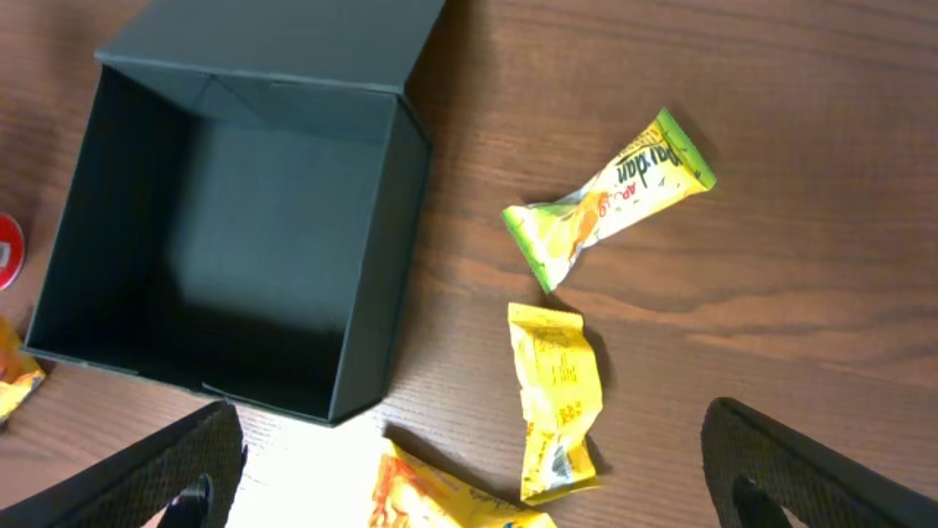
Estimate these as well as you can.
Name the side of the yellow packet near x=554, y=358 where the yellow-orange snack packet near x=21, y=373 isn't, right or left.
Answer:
Right
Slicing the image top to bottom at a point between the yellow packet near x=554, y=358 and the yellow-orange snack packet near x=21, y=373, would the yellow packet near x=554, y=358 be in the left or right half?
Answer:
Right
